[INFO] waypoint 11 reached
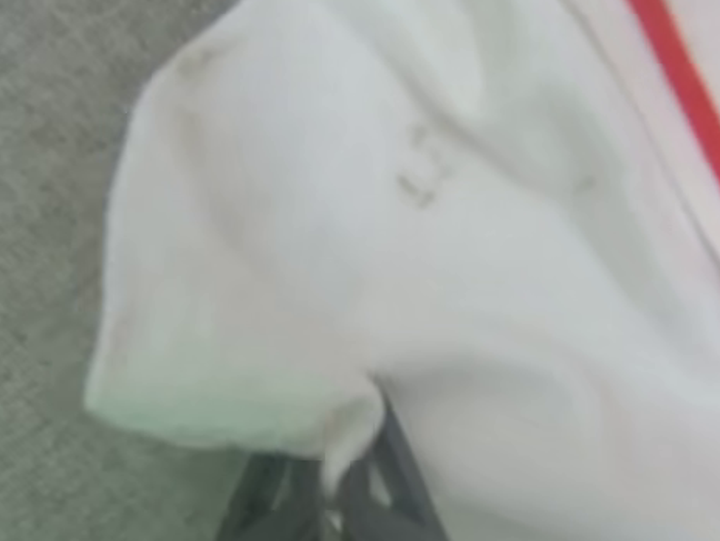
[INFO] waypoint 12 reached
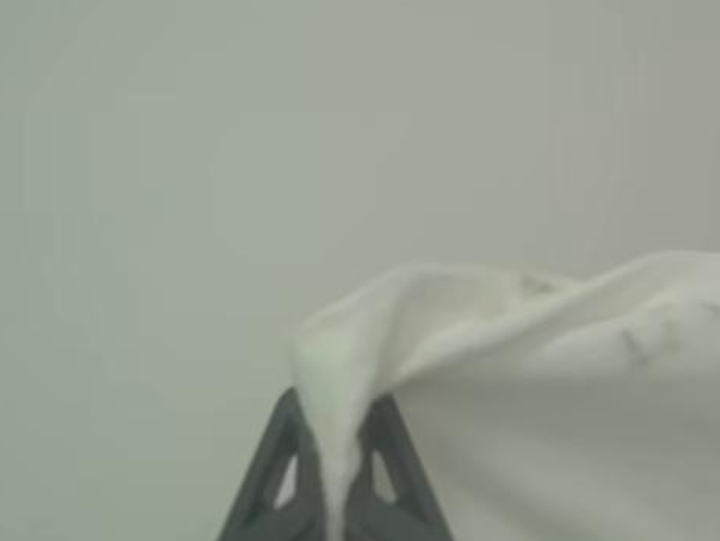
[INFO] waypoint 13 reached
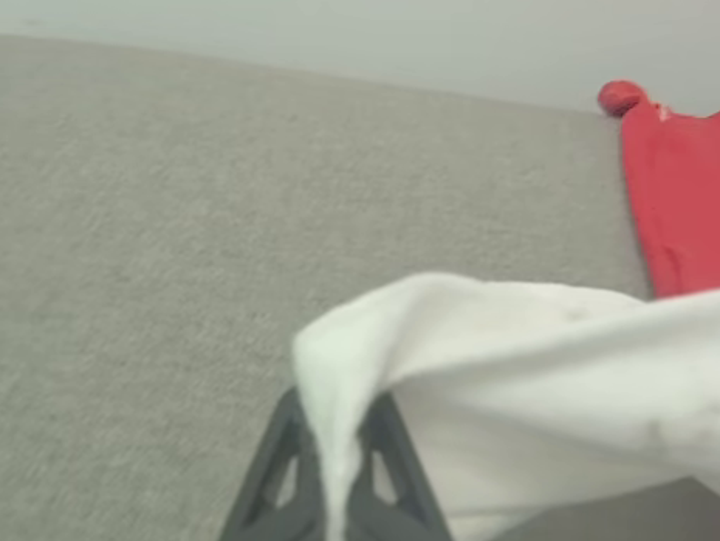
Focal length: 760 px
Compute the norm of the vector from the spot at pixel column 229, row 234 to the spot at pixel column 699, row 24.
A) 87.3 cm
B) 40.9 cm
B

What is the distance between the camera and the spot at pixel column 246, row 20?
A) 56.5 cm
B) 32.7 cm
A

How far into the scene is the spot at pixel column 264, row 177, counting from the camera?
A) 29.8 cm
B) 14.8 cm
A

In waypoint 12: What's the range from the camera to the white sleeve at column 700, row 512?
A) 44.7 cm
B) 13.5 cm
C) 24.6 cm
B

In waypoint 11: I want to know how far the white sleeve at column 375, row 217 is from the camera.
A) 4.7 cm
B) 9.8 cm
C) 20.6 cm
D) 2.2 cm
B

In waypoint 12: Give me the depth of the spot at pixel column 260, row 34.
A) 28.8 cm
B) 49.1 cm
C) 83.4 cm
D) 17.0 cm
A

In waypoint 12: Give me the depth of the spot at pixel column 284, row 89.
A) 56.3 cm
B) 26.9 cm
B

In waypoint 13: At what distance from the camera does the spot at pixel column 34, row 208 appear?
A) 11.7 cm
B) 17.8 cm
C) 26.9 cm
C

